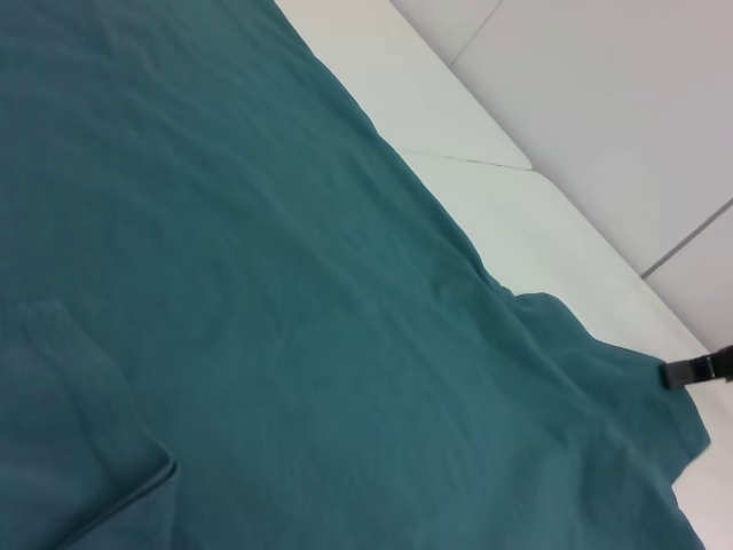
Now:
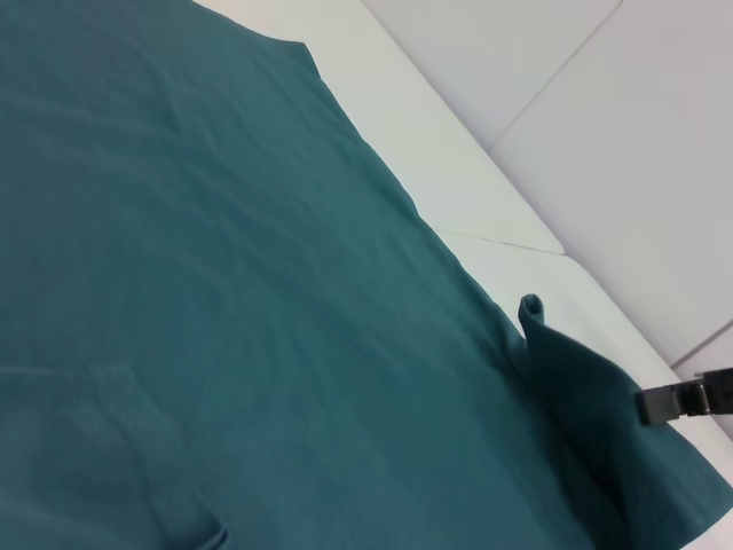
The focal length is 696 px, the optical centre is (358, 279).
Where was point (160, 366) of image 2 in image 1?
[98, 300]
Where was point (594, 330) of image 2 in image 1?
[563, 244]
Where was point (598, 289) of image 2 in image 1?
[567, 203]
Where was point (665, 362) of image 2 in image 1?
[636, 273]
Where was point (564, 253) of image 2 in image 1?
[531, 169]
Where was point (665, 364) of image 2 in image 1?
[636, 275]
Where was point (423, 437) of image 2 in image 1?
[385, 358]
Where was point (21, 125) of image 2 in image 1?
out of view
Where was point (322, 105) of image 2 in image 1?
[270, 23]
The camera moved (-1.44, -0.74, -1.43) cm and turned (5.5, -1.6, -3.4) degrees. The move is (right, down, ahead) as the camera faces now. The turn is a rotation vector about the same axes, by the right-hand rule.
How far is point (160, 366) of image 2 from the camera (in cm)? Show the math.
Same point in image 1: (98, 300)
Lens distortion: small
With the camera's turn undone = (98, 300) rotated by (-5.5, 1.6, 3.4) degrees = (116, 352)
Shift in x = 116 − 160 = -44 px
Pixels from centre = 116 − 358 = -242 px
Depth = (focal length × move right − pixels from centre × move ahead) / shift = (696 × (-1.44) − (-242) × (-1.43)) / (-44) = (-1002.24 − 346.06) / (-44) = -1348.3 / (-44) = 30.6 cm
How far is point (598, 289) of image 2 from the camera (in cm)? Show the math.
Same point in image 1: (567, 203)
Lens distortion: small
With the camera's turn undone = (567, 203) rotated by (-5.5, 1.6, 3.4) degrees = (589, 283)
Shift in x = 589 − 598 = -9 px, too small to triangulate
Depth ≈ 84.8 cm
